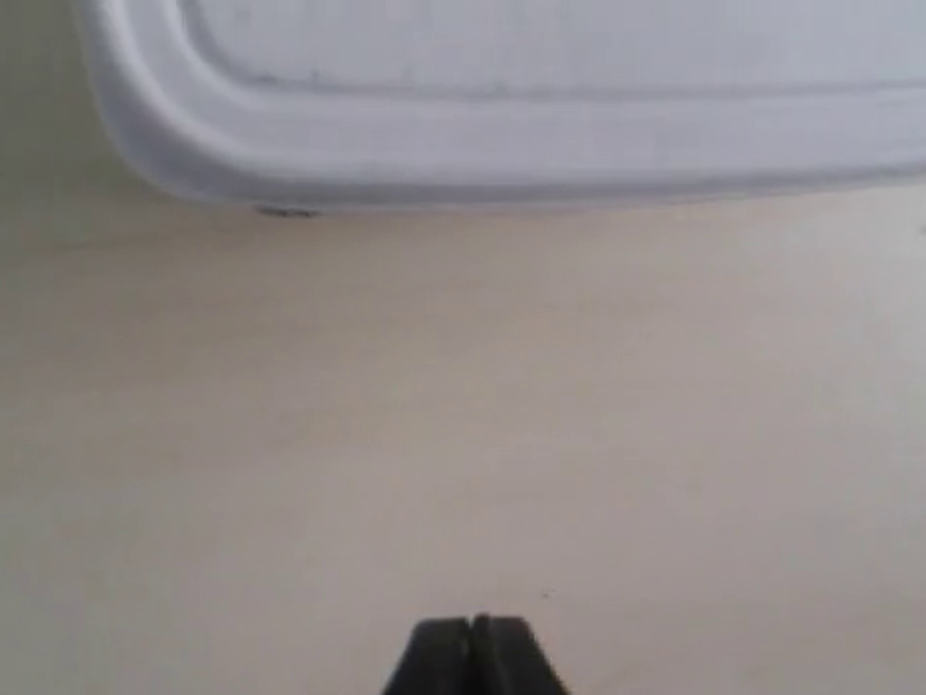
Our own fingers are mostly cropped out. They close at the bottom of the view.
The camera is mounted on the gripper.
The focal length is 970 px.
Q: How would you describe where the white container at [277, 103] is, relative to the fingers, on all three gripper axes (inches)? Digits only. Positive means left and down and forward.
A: [1.1, -2.6, 2.0]
